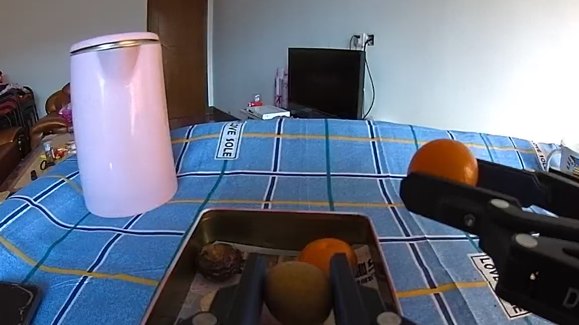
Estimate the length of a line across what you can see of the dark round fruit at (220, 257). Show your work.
Actual span ≈ 3.3 cm
Edges: (214, 282), (224, 243)
Apparent span = √((224 - 214)² + (282 - 243)²) = 40 px
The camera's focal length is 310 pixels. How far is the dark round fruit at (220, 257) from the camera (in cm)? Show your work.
Depth = focal length · actual span / apparent span = 310 · 3.3 / 40 = 25.6 cm
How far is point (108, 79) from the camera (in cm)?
27.3
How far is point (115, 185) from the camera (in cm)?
32.0
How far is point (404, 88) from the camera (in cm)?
159.0
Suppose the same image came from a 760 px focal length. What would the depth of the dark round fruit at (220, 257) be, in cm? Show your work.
Depth = focal length · actual span / apparent span = 760 · 3.3 / 40 = 62.7 cm
